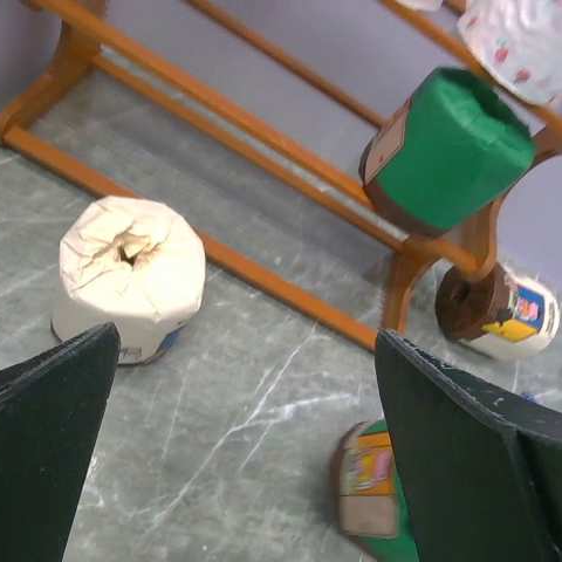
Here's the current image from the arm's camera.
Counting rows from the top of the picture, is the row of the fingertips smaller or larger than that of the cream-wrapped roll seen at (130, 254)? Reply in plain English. The row number is larger for the fingertips.
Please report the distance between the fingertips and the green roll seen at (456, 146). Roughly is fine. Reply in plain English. Looks like 289 mm.
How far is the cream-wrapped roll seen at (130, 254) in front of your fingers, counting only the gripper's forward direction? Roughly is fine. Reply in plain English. I'd say 169 mm.
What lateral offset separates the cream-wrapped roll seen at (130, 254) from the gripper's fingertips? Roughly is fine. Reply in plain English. From here, 103 mm to the left.
